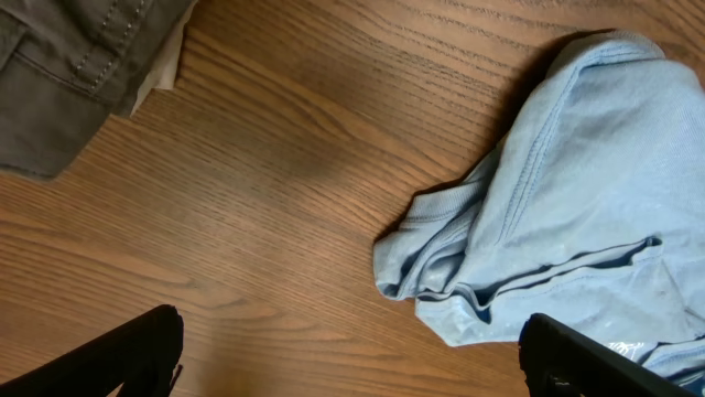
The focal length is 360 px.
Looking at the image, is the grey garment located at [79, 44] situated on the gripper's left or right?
Going by the photo, left.

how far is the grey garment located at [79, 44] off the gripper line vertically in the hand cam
Jog 67 mm up.

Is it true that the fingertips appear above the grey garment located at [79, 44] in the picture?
No.

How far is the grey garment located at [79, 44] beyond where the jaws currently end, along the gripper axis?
Approximately 59 mm.

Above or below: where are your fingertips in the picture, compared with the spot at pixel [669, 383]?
In the picture, the fingertips are above the spot at pixel [669, 383].

